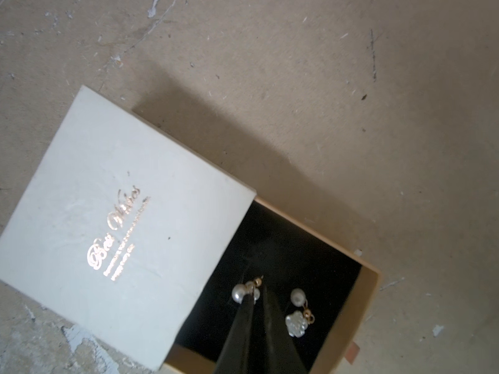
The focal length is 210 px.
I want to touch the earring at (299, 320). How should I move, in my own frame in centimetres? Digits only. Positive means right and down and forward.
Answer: +2.1, +2.1, +0.7
